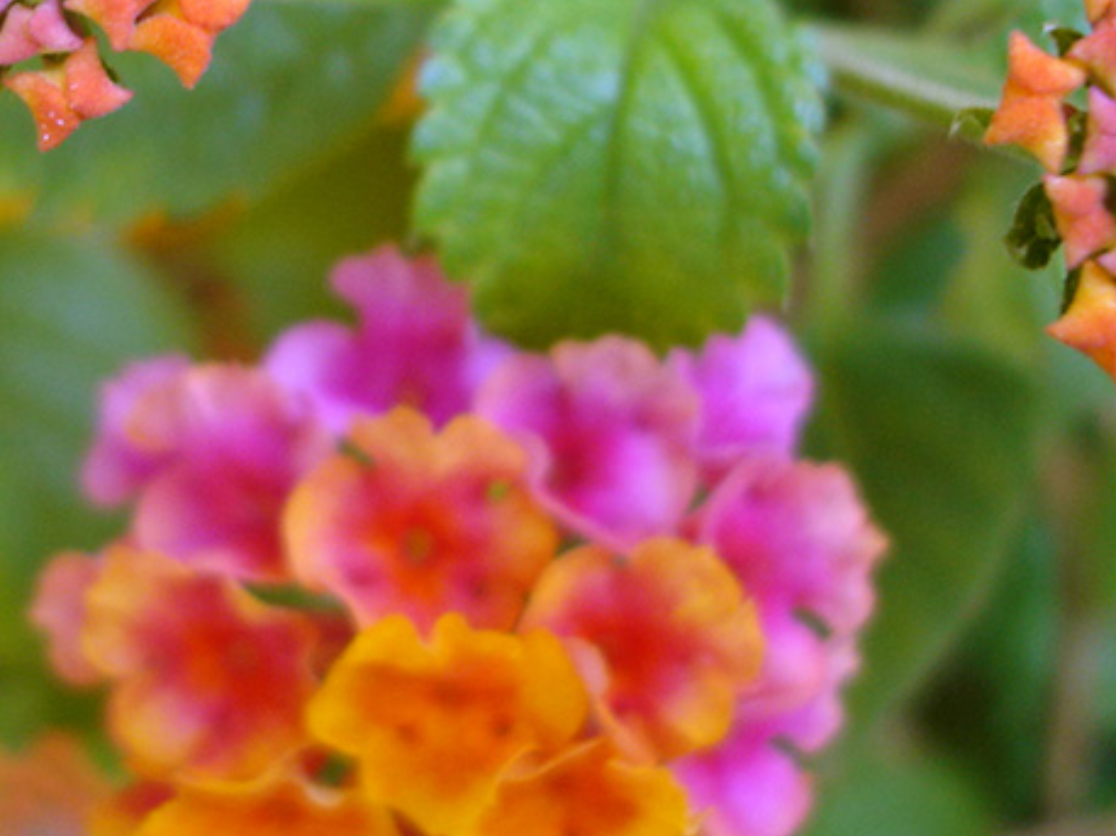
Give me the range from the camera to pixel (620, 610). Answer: 91 millimeters
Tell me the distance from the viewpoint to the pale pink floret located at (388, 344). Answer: 101 millimeters
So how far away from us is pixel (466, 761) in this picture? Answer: 89 millimeters
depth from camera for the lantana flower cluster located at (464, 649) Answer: 89 millimeters
